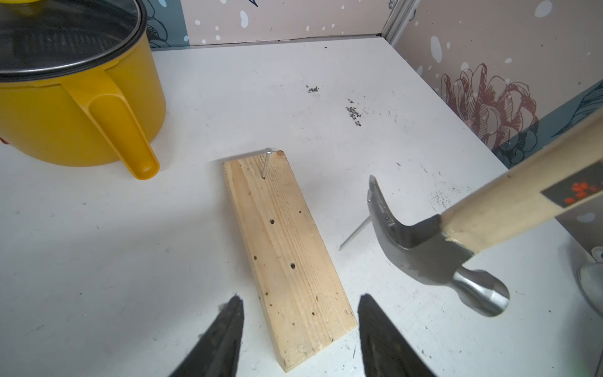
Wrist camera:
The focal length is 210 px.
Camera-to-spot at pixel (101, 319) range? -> About 18.9 cm.
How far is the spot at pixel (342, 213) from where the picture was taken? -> Maybe 30.5 cm.
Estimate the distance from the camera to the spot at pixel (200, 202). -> Roughly 26.0 cm.
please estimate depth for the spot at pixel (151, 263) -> It's about 21.9 cm away.
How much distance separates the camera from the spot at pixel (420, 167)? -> Roughly 39.5 cm.
